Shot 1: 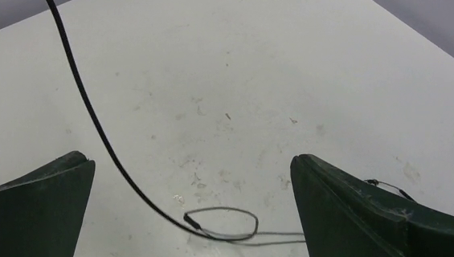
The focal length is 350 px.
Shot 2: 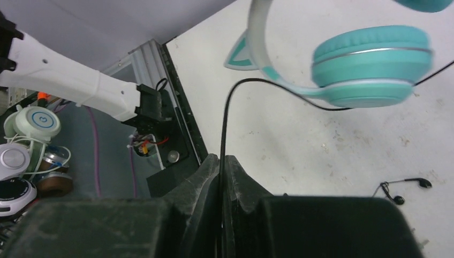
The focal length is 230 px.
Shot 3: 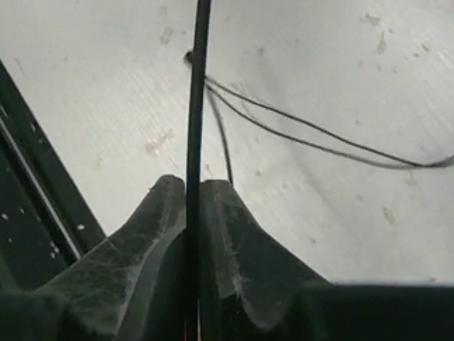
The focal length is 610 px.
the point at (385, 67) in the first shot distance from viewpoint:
0.553 meters
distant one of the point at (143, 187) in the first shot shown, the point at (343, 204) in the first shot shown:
The point at (143, 187) in the first shot shown
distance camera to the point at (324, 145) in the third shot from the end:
0.481 meters
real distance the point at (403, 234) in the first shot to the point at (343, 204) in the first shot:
0.028 meters
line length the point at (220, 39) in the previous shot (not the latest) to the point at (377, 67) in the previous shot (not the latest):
0.504 meters
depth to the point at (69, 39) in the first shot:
0.589 meters
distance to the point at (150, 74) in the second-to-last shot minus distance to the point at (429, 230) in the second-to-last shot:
0.290 meters
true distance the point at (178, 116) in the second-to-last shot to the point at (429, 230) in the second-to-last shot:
0.530 meters
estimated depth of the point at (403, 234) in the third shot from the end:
0.075 meters
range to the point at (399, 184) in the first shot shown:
0.454 meters
